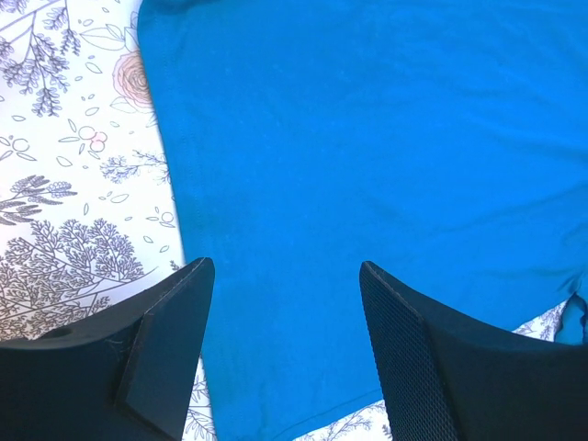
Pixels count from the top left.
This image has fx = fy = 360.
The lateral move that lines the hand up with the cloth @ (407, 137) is 4.1 inches right.
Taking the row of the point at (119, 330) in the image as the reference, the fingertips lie above it.
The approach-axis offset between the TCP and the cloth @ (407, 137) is 7.0 inches.
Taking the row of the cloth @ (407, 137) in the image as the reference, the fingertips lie below it.
